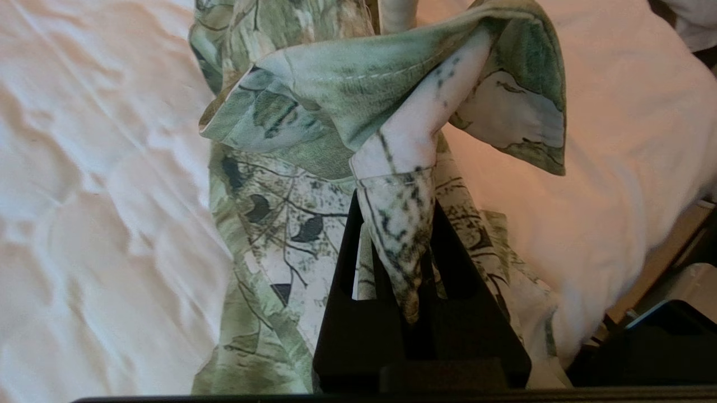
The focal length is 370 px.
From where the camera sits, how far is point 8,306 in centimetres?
27.5

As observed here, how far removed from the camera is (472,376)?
65mm

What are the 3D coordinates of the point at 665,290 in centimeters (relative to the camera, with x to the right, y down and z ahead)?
(31.1, 8.6, 36.7)

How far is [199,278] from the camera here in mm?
289

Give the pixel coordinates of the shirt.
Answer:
[392, 112]

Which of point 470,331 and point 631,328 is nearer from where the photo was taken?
point 470,331

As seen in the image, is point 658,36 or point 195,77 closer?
point 195,77

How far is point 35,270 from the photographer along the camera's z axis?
0.931 ft

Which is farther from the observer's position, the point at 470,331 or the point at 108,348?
the point at 108,348

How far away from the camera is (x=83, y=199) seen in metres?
0.298

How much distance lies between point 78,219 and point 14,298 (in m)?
0.072

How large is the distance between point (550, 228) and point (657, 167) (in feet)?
0.496

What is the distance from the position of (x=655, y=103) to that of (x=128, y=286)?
56.2cm

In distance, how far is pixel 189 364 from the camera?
0.275 m

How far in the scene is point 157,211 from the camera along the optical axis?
0.965 ft

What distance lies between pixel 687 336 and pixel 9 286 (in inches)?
22.39

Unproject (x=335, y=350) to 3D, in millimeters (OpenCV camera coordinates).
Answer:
(-5, 29, 73)

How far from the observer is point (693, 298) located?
35.1cm
